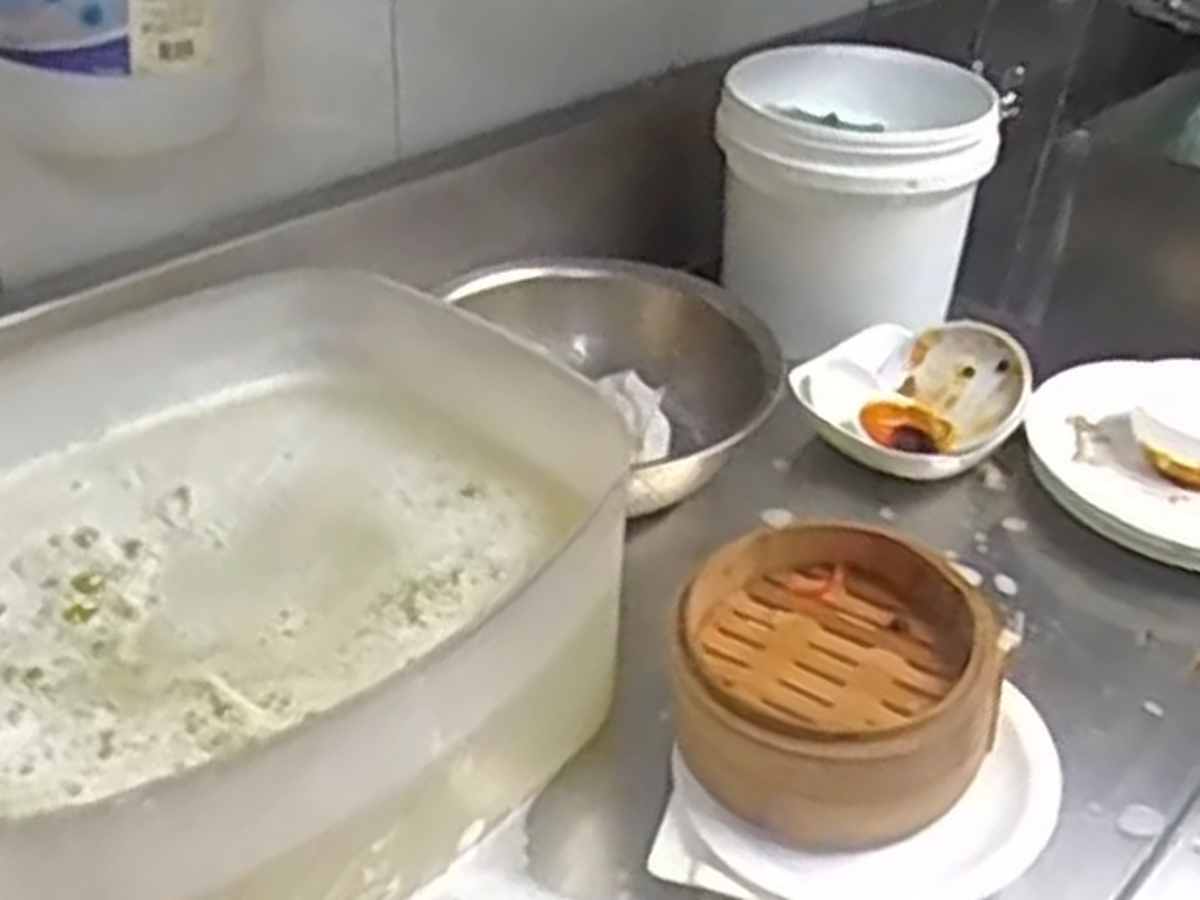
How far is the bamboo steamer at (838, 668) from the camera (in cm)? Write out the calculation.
Edges: (671, 687), (1003, 687)
True size ≈ 17.0 cm
Size in pixels = 1003 - 671 = 332 px
Focal length ≈ 1340 px
Depth = focal length · true size / size in pixels = 1340 · 17.0 / 332 = 68.6 cm
